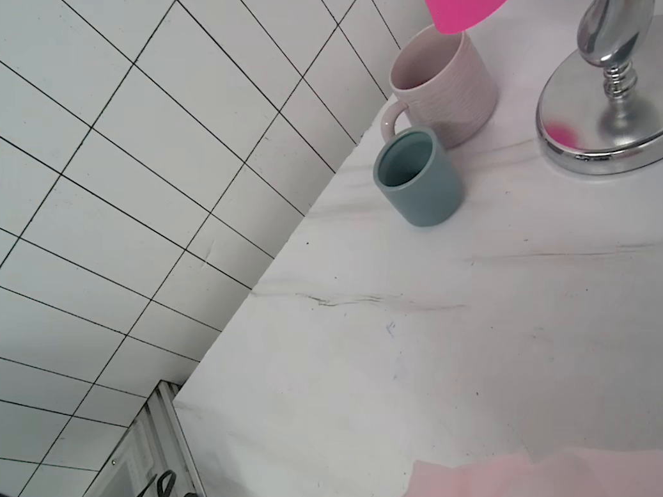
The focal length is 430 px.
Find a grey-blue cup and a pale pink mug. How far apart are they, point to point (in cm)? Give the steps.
Grey-blue cup: at (418, 180), depth ≈ 41.8 cm
Pale pink mug: at (444, 86), depth ≈ 44.3 cm
Difference in the image plane ≈ 10.2 cm
Depth difference = 44.3 − 41.8 = 2.5 cm
Distance = √(difference in the image plane² + depth difference²) = √(10.2² + 2.5²) = 10.5 cm
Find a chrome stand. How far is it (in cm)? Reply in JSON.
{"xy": [614, 118], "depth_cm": 37.8}
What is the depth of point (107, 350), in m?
0.593
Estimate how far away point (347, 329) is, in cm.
49.2
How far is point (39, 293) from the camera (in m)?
0.513
